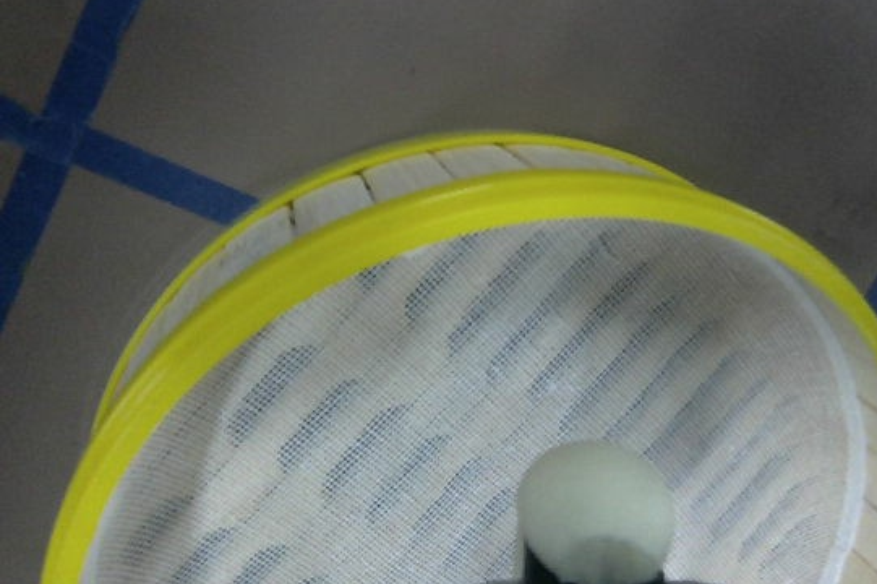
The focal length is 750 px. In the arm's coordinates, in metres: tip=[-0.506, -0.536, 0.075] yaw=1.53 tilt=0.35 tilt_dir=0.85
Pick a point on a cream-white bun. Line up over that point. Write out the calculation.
Cream-white bun: pixel (597, 503)
Where the gripper would land: (515, 430)
Error right in the image ≈ -0.003 m
Error up in the image ≈ 0.023 m (measured parallel to the ground, though from here the point appears below the landing spot)
Image right, in the arm's axes = (cos(yaw), sin(yaw)) = (cos(1.53), sin(1.53)) = (0.041, 0.999)
Image up, in the arm's axes = (-sin(yaw), cos(yaw)) = (-0.999, 0.041)
Move = error right × image right + error up × image up = -0.003 × (0.041, 0.999) + 0.023 × (-0.999, 0.041) = (-0.023, -0.002) m
New position = tip + move = (-0.506, -0.536) + (-0.023, -0.002) = (-0.529, -0.538) m
Distance to move = √((-0.023)² + (-0.002)²) = 0.023 m
Lined up to begin with (within 0.02 m)? 0.023 ≥ 0.02, so no
